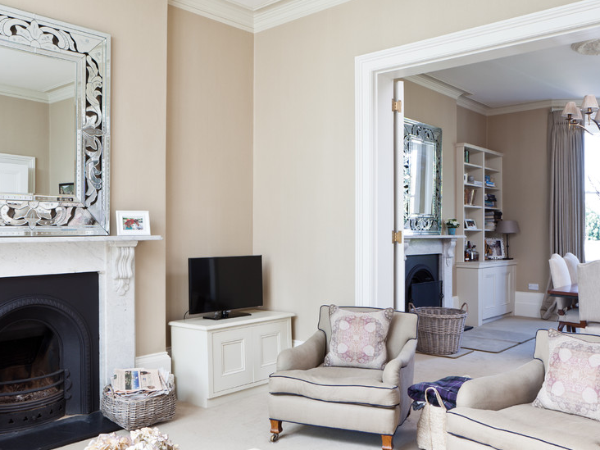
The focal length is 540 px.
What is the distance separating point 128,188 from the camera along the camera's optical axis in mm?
3870

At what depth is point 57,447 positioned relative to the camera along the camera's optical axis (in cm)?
311

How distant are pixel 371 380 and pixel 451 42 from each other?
7.44 feet

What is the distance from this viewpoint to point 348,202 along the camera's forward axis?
4267 mm

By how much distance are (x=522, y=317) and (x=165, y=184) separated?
19.0 feet

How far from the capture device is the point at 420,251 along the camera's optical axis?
20.9ft

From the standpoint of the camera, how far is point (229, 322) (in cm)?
408

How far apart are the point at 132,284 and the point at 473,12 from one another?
2.97 meters

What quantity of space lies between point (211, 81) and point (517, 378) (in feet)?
10.9

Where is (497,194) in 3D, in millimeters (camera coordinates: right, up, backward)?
(2914, 444, -8132)

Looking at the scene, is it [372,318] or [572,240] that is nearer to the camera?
[372,318]

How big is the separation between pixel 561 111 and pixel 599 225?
1725mm

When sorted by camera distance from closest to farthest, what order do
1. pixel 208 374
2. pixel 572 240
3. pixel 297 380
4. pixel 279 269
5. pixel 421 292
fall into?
1. pixel 297 380
2. pixel 208 374
3. pixel 279 269
4. pixel 421 292
5. pixel 572 240

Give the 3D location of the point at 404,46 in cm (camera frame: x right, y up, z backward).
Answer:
(74, 127, -392)

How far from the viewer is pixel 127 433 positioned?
10.6ft

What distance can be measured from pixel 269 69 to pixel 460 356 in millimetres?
3364

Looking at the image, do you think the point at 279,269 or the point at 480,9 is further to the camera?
the point at 279,269

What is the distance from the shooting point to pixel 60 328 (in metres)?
3.60

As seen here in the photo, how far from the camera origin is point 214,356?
3923 millimetres

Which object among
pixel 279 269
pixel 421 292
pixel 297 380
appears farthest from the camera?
pixel 421 292

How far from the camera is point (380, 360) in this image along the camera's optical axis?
11.4 feet

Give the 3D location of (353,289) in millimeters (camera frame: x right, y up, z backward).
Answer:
(417, -507, -4220)
